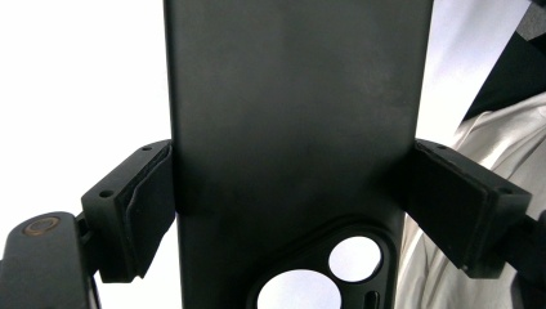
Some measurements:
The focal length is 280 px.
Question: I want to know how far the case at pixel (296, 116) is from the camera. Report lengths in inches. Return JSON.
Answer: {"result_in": 3.0}

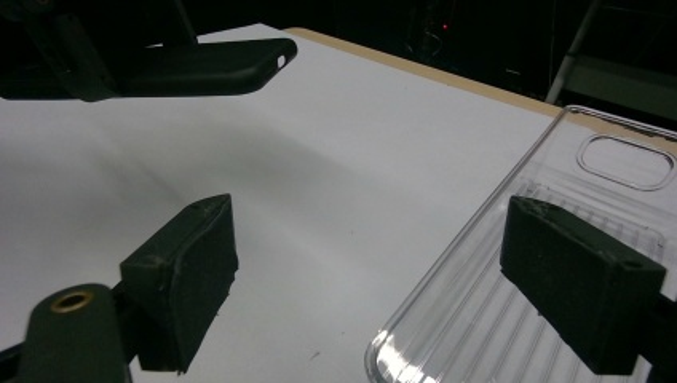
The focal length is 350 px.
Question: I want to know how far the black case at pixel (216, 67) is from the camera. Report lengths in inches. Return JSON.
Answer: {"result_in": 6.9}

